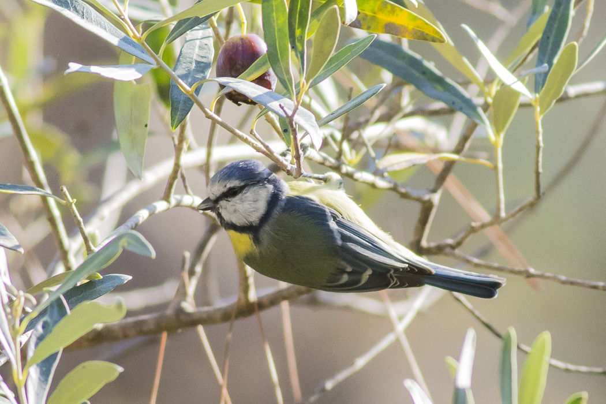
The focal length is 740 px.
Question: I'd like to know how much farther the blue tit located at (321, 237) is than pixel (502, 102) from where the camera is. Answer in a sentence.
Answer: The front-to-back separation from pixel (502, 102) back to the blue tit located at (321, 237) is 4.2 centimeters.

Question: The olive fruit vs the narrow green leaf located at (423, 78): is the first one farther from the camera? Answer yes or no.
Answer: no

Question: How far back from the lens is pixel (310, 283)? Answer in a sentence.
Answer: The camera sees pixel (310, 283) at a depth of 28.3 centimeters.

